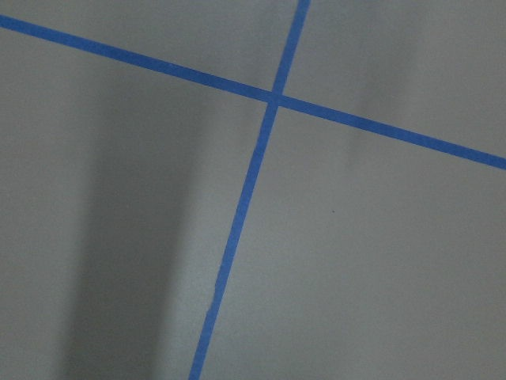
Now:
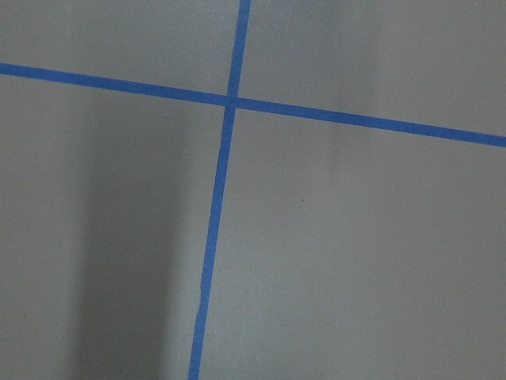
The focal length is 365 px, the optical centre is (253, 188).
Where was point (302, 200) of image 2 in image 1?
[333, 212]
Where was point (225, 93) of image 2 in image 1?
[270, 89]
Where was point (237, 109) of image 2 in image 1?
[280, 107]
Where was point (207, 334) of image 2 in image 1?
[216, 332]
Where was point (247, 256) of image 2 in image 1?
[267, 260]
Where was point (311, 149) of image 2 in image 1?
[350, 160]
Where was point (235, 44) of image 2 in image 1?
[288, 37]
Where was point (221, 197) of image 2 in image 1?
[250, 197]
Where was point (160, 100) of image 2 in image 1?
[201, 87]
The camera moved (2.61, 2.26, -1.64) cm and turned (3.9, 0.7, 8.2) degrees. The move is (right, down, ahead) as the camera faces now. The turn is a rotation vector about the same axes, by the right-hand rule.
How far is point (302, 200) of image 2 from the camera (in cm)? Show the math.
In image 1: (333, 212)
Lens distortion: small
Without the rotation = (333, 212) rotated by (-3.9, -0.7, -8.2) degrees = (333, 226)
Parallax in x = 333 - 302 = 31 px
Pixels from centre = 333 - 253 = 80 px
Depth = (focal length * move right - pixels from centre * move ahead) / parallax = (365 * 2.61 - 80 * (-1.64)) / 31 = (952.65 - (-131.2)) / 31 = 1083.85 / 31 = 35.0 cm
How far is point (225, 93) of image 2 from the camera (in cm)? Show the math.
In image 1: (270, 89)
Lens distortion: small
Without the rotation = (270, 89) rotated by (-3.9, -0.7, -8.2) degrees = (253, 114)
Parallax in x = 253 - 225 = 28 px
Pixels from centre = 253 - 253 = 0 px
Depth = (focal length * move right - pixels from centre * move ahead) / parallax = (365 * 2.61 - 0 * (-1.64)) / 28 = (952.65 - 0) / 28 = 952.65 / 28 = 34.0 cm
